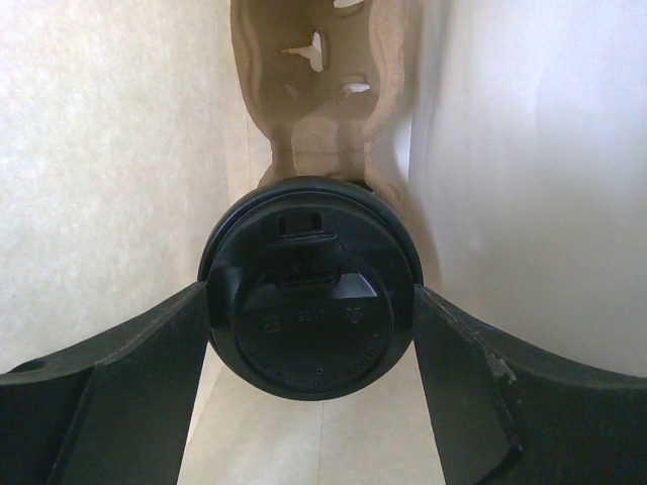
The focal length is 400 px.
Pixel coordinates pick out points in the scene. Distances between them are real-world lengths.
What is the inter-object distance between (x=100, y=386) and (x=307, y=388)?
94 millimetres

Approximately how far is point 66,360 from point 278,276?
7.4cm

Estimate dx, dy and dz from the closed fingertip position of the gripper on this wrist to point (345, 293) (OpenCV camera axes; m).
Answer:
(0.012, -0.001, -0.008)

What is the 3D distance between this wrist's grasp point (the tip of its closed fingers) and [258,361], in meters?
0.03

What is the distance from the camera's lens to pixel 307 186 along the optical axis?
0.458 feet

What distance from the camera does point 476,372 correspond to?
0.09m

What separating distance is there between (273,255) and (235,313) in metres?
0.03

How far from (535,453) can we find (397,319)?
7.5 centimetres

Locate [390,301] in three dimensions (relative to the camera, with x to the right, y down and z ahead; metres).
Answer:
(0.026, 0.019, 0.139)

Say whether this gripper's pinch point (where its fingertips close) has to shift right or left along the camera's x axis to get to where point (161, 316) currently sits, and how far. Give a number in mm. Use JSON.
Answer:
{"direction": "left", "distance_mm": 40}

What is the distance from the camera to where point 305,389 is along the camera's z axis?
0.15 meters

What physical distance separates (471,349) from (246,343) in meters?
0.08

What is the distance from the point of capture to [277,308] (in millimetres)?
144

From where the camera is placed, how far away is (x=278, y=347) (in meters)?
0.15

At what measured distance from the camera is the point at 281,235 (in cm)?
13.7

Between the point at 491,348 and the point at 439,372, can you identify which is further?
the point at 439,372

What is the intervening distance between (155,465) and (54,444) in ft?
0.14

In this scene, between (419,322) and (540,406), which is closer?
(540,406)

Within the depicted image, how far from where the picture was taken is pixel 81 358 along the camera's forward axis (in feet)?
0.26

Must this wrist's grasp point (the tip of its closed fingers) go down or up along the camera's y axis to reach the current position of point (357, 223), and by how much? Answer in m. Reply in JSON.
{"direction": "up", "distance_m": 0.026}

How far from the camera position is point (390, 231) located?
5.43 inches

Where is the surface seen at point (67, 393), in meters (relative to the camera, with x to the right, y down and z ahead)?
(-0.039, 0.023, 0.062)

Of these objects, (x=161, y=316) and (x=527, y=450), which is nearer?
(x=527, y=450)

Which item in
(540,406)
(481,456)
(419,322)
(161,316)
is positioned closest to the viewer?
(540,406)

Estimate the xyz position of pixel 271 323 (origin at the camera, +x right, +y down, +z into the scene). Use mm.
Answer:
(-16, 29, 146)

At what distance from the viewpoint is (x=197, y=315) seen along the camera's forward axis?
129mm

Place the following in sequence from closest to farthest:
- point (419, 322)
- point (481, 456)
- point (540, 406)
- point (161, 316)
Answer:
1. point (540, 406)
2. point (481, 456)
3. point (161, 316)
4. point (419, 322)
